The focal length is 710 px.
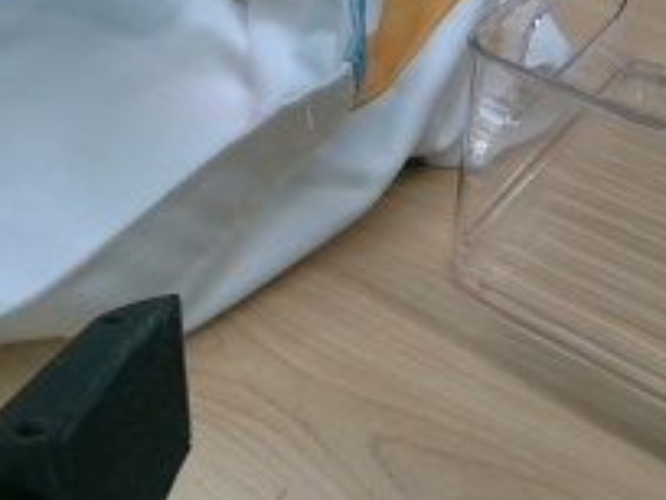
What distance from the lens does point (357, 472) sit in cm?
17.4

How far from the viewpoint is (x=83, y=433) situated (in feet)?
0.229

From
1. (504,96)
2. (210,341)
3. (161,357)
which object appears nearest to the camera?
(161,357)

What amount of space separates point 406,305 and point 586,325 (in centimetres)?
5.3

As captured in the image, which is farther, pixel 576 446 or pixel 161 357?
pixel 576 446

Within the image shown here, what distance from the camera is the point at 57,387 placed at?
2.93 inches

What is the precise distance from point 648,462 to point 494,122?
94 mm

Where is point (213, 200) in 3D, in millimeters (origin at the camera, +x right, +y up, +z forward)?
(-30, 12, 186)

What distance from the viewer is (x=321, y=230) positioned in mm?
213

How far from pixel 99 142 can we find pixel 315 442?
0.126 metres

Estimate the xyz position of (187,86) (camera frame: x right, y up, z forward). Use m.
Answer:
(-0.050, 0.056, 0.252)

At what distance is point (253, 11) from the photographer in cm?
26.5

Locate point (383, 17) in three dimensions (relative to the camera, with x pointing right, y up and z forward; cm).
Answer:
(1.8, 8.0, 25.0)

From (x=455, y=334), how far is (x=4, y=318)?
11.8 centimetres

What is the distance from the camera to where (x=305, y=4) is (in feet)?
0.823

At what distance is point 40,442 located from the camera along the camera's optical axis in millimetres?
65

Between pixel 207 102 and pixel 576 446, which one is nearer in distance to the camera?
pixel 576 446

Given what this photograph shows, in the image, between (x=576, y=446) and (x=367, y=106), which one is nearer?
(x=576, y=446)

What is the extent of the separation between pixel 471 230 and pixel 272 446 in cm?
8.6

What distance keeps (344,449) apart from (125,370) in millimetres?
109

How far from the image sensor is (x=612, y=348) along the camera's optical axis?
0.196 m

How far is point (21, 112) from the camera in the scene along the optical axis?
247 millimetres

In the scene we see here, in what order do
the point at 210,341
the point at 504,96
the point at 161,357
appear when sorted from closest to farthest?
the point at 161,357 < the point at 504,96 < the point at 210,341
